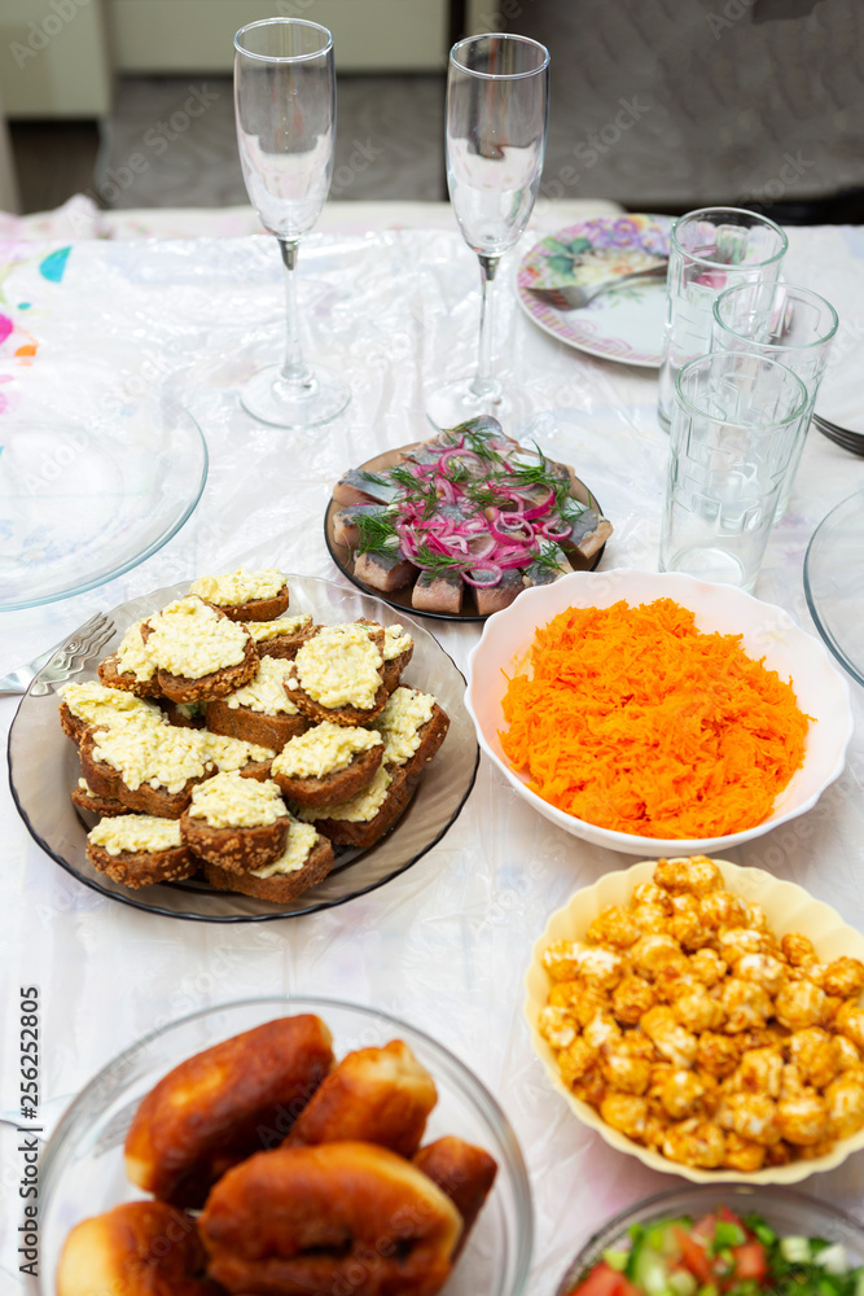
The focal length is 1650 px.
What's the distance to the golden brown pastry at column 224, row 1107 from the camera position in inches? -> 25.2 inches.
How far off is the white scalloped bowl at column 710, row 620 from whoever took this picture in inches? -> 34.6 inches.
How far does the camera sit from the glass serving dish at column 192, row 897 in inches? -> 29.8 inches.
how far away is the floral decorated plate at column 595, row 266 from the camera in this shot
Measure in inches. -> 45.9 inches.
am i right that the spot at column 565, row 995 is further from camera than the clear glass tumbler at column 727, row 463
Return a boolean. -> False
